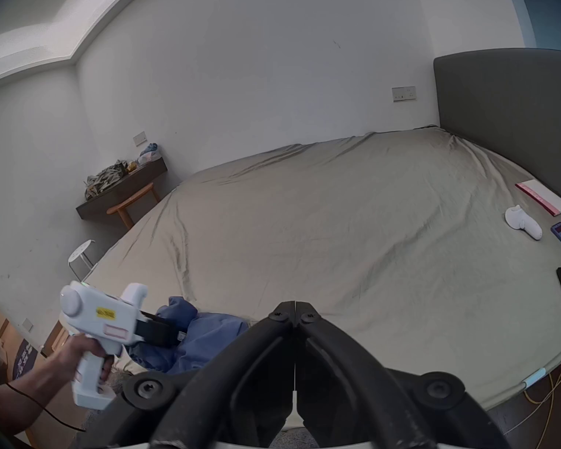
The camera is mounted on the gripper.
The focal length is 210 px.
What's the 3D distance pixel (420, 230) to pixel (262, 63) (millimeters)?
The distance is about 1375 millimeters.
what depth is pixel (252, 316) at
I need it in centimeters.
It's about 39.2 centimeters away.
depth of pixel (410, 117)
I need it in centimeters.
114.1 centimeters from the camera.
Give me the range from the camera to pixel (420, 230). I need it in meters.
I'd estimate 0.436 meters.
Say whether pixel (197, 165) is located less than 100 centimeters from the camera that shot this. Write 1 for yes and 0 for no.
0
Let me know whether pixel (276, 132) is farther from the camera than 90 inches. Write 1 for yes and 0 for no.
0
